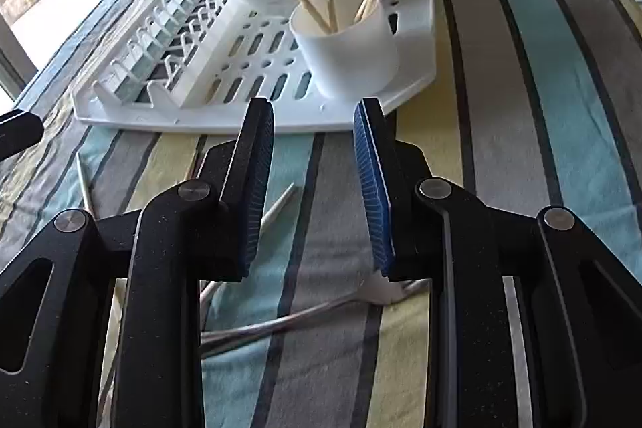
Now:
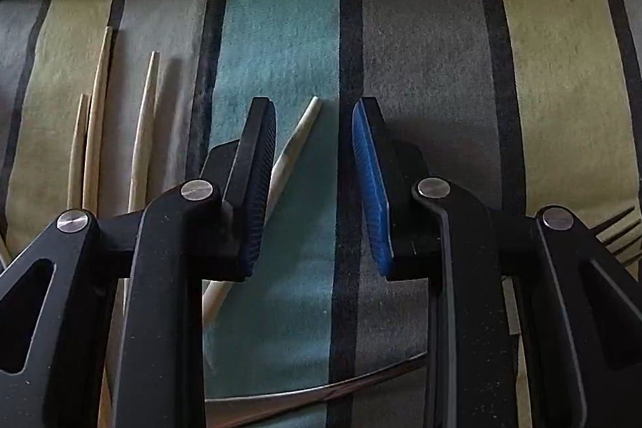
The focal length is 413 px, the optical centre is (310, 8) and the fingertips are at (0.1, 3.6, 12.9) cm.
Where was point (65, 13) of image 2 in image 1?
[170, 141]
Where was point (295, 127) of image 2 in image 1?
[280, 197]
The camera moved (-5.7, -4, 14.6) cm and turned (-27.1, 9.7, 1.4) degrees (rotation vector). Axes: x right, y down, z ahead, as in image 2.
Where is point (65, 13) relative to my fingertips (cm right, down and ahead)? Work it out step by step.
In image 1: (170, 141)
Lens distortion: too large to triangulate
Estimated depth ≈ 17.4 cm
Right of the camera ≈ -11.8 cm
Down from the camera ≈ 0.2 cm
Offset = (right, down, depth) - fingertips = (-11.8, 0.2, 17.4) - (0.1, 3.6, 12.9) = (-11.9, -3.4, 4.5) cm
Between the fingers? no
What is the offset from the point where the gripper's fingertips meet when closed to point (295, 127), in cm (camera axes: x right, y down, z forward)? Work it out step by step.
In image 1: (280, 197)
Lens distortion: too large to triangulate
Estimated depth ≈ 12.9 cm
Right of the camera = (x - centre x) * depth / focal length = (295 - 310) * 12.9 / 413 = -0.5 cm
Down from the camera = (y - centre y) * depth / focal length = (127 - 8) * 12.9 / 413 = 3.7 cm
Offset = (right, down, depth) - fingertips = (-0.5, 3.7, 12.9) - (0.1, 3.6, 12.9) = (-0.6, 0.1, 0.0) cm
Between the fingers? yes
